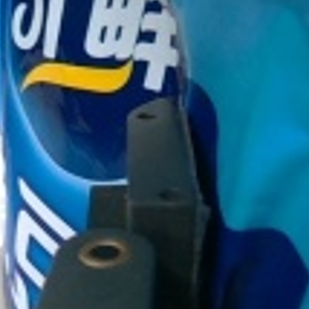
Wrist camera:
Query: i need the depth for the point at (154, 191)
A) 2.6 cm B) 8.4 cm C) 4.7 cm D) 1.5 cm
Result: B
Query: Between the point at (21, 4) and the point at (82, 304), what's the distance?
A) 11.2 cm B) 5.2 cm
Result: A
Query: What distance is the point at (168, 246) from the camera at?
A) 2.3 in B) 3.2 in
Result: B
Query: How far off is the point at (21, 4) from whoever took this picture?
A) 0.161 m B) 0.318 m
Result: A
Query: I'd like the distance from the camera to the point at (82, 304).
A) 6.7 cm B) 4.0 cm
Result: A
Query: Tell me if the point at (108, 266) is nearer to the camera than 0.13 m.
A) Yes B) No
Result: A
